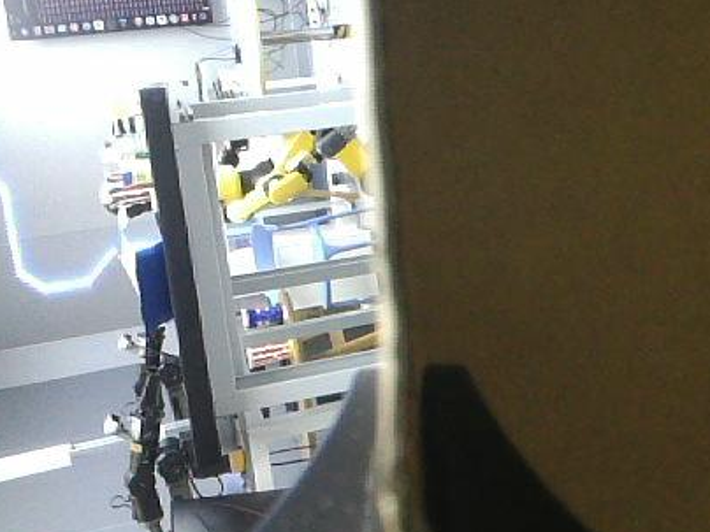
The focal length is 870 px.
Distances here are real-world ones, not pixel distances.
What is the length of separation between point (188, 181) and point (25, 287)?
375.1 centimetres

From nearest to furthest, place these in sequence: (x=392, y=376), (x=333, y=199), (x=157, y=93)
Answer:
1. (x=392, y=376)
2. (x=157, y=93)
3. (x=333, y=199)

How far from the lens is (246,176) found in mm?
3059

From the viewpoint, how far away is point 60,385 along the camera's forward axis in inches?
196.22

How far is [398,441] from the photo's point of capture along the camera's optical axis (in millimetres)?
98

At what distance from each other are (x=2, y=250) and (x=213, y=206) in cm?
369.0

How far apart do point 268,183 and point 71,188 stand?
2.27 m

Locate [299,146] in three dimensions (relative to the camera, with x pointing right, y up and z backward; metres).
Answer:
(-0.184, 0.398, -2.879)

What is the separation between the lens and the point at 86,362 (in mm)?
5055

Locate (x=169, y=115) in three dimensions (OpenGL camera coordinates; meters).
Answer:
(-0.316, 0.259, -1.492)

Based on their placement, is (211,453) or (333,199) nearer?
(211,453)

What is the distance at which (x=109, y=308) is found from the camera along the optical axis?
16.633 feet

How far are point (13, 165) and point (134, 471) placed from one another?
12.139 feet

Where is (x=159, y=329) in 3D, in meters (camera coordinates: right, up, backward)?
(-0.362, -0.116, -1.652)

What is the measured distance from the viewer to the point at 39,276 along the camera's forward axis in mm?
4932

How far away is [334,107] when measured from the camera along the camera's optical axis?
1652 millimetres

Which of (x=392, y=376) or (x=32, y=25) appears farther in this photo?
(x=32, y=25)

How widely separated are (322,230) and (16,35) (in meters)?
2.27

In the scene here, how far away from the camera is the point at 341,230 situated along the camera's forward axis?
131.40 inches

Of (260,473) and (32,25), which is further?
(32,25)

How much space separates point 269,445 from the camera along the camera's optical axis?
5.542 ft

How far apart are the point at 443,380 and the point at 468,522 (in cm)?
3.3

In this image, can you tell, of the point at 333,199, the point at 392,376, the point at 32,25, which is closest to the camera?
the point at 392,376
